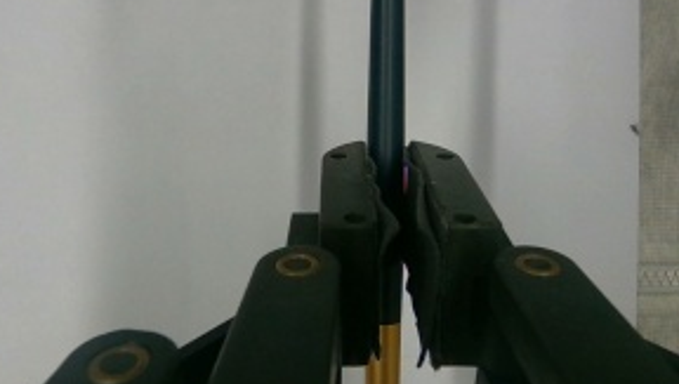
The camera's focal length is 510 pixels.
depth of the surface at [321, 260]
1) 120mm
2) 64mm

2

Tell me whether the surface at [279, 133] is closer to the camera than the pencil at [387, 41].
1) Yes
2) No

2

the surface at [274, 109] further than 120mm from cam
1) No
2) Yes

2

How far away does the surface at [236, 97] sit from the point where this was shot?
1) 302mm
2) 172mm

2

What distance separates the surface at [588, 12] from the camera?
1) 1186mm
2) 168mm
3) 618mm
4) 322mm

2

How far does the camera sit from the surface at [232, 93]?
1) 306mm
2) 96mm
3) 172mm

3

